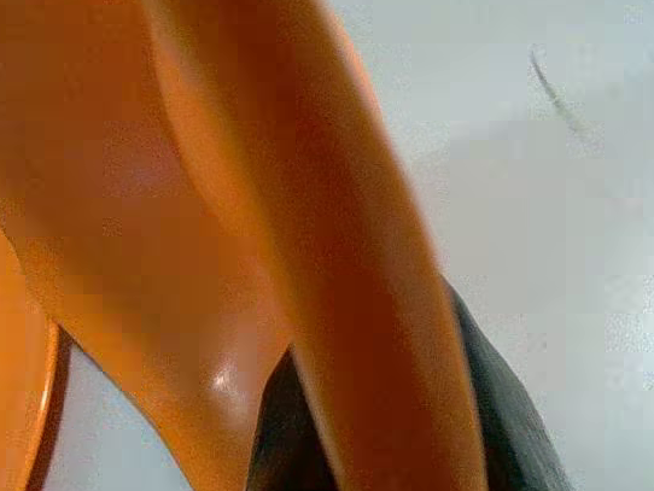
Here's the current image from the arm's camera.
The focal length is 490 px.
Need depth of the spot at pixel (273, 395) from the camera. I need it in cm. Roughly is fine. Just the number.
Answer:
7
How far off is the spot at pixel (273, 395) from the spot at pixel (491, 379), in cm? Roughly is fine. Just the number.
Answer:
3
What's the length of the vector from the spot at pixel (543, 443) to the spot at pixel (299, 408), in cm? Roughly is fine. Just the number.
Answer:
3
